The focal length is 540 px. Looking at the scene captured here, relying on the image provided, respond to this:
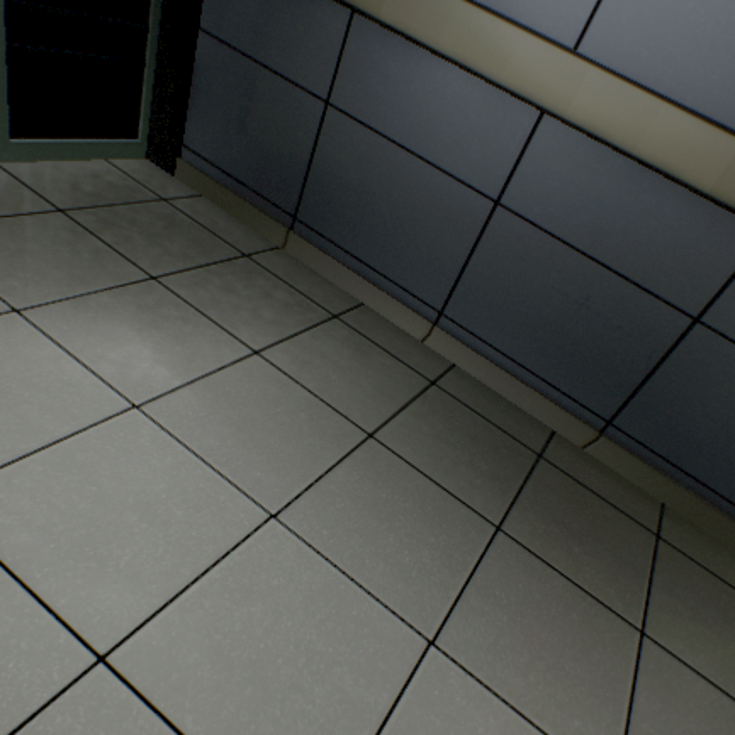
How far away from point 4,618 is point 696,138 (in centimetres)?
212

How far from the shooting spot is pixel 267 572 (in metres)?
1.24

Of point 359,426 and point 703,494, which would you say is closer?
point 359,426

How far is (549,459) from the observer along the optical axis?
6.70 ft

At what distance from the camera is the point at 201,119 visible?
2663mm

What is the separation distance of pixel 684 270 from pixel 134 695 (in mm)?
1963

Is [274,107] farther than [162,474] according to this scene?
Yes

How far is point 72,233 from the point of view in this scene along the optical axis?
2098mm

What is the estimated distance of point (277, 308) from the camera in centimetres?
220

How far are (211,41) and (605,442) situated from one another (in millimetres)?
2360

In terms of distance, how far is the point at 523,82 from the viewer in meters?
1.87

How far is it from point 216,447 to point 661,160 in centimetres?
160

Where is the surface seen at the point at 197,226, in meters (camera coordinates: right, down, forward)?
(-0.75, -0.61, 2.51)

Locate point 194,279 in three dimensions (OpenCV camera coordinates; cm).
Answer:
(-66, -33, 215)

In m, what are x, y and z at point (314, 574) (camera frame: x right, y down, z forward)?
(-0.13, 0.51, 1.28)

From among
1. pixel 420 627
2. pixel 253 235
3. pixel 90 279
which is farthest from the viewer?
pixel 253 235

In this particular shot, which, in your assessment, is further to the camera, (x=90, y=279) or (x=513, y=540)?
(x=90, y=279)

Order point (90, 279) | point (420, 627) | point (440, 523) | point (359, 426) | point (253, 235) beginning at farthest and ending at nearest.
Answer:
point (253, 235), point (90, 279), point (359, 426), point (440, 523), point (420, 627)

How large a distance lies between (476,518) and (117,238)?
1.70 meters

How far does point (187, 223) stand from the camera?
8.20 ft

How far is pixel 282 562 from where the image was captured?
127cm

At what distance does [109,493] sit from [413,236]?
1.54 m

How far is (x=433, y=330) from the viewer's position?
2.36 metres
